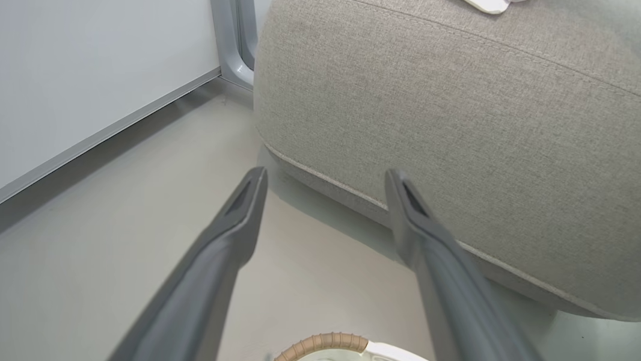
Looking at the seat at pixel (474, 111) and the grey post at pixel (230, 33), the one further back is the grey post.
The estimated depth of the spot at (104, 119) from the camera is 446 mm.
Checking the spot at (612, 36) against the spot at (347, 172), the farther from the camera turns out to be the spot at (347, 172).
The depth of the spot at (58, 287) is 367 mm.
For the spot at (164, 33) versus the spot at (33, 257), the deeper object is the spot at (164, 33).
